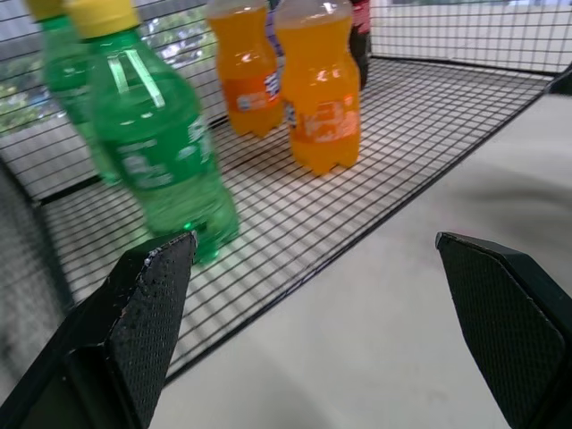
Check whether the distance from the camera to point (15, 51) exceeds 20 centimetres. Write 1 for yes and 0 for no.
1

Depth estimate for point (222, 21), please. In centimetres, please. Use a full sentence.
In this image, the depth of point (222, 21) is roughly 29.7 centimetres.

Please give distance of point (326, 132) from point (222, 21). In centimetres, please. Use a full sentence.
Going straight from point (326, 132) to point (222, 21) covers 13.5 centimetres.

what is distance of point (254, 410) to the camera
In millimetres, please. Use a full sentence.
Point (254, 410) lies at roughly 166 millimetres from the camera.

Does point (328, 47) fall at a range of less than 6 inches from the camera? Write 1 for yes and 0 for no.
0

